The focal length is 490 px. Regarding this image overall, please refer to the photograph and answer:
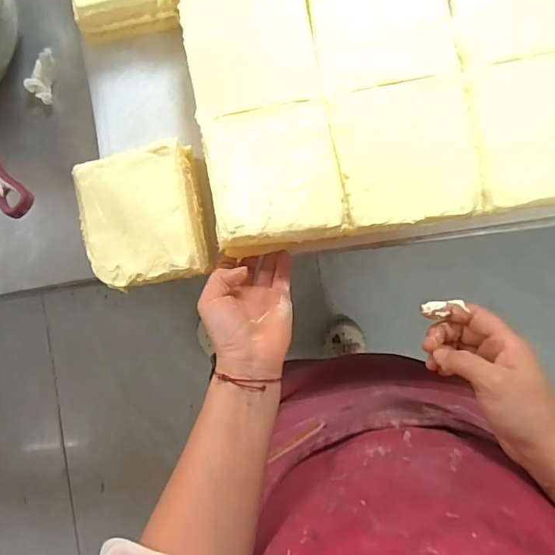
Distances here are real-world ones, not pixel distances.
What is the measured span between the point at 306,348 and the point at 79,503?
29.59 inches

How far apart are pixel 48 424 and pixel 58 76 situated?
1065 mm

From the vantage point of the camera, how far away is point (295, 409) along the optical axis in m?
0.596

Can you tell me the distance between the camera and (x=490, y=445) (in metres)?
0.420

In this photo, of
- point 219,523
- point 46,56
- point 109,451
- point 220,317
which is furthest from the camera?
point 109,451

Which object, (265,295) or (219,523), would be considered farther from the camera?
(265,295)

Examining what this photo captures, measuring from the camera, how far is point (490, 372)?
0.385 m

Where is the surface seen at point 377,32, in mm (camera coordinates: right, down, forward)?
(85, -217, 443)

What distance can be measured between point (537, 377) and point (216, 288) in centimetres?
24.7

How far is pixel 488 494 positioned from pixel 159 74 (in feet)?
1.527

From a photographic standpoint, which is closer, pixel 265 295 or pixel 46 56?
pixel 265 295

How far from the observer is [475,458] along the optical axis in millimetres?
400

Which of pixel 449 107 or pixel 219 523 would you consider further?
pixel 449 107

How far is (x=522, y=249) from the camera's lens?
129.3 centimetres

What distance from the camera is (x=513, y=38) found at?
431 millimetres

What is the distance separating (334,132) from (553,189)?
18.1 cm

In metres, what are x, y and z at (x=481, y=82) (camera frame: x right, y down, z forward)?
(0.166, -0.164, 0.436)

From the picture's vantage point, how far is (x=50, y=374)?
128.5 centimetres

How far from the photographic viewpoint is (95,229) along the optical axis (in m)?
0.444

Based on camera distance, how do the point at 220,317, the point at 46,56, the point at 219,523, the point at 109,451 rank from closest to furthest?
1. the point at 219,523
2. the point at 220,317
3. the point at 46,56
4. the point at 109,451

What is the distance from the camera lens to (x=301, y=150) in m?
0.437

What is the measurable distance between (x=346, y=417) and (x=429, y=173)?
0.789ft

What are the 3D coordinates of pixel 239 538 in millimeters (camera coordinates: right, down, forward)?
(-31, 190, 365)
